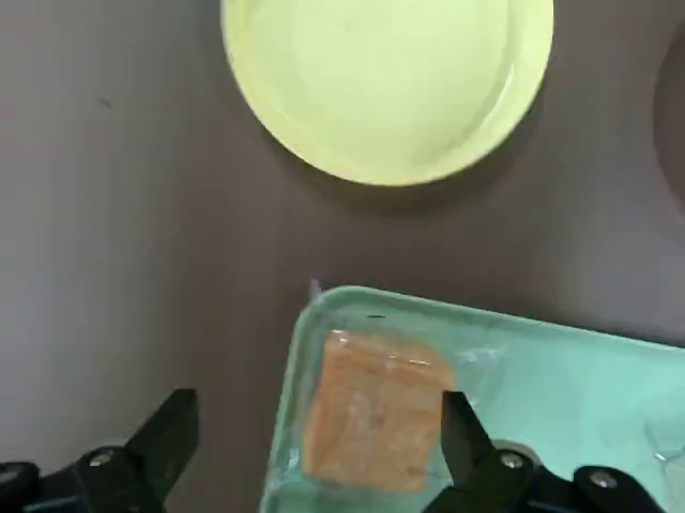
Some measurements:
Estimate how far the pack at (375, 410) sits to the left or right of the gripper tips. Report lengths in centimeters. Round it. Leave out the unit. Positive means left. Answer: -2
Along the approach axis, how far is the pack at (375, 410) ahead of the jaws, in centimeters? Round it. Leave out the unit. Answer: 6
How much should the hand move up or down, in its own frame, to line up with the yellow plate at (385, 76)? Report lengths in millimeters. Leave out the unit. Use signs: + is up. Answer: 149
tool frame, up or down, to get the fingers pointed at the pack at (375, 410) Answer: down
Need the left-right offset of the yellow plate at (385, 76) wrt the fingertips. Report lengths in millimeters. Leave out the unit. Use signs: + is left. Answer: -31
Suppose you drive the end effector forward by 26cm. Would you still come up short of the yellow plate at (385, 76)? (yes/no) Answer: No.
